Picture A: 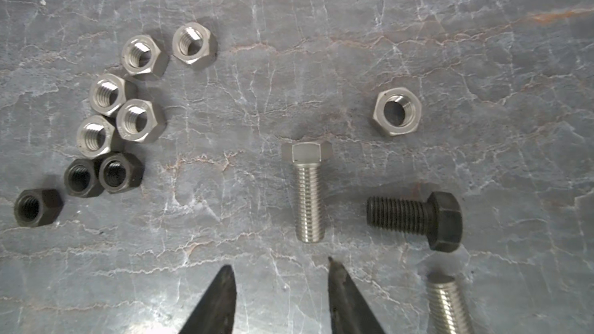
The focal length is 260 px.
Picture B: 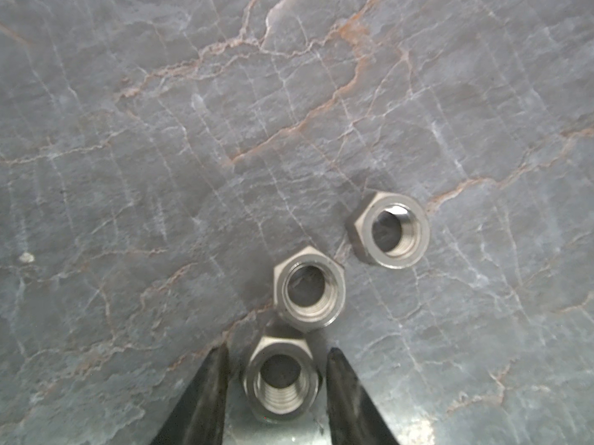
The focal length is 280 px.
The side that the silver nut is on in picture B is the right.
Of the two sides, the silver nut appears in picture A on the left.
